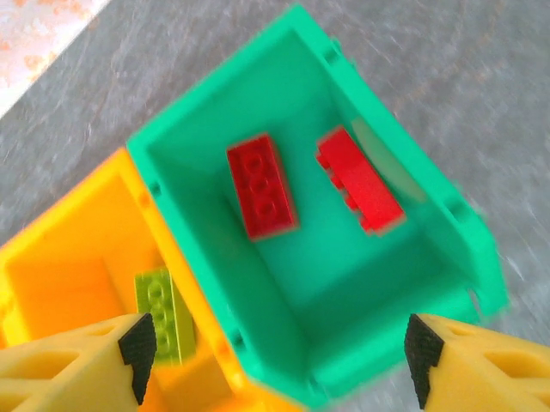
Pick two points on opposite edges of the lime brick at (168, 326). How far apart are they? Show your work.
True span ≈ 6.4 cm
Opposite edges: (151, 271), (180, 361)
Span in the image = √((180 - 151)² + (361 - 271)²) = 95 px
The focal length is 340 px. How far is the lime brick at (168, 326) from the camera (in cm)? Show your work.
Depth = focal length × true span / span in the image = 340 × 6.4 / 95 = 22.9 cm
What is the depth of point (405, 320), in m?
0.169
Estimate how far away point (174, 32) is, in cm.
28.3
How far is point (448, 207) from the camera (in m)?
0.137
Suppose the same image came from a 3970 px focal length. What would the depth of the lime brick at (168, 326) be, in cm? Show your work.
Depth = focal length × true span / span in the image = 3970 × 6.4 / 95 = 267.5 cm
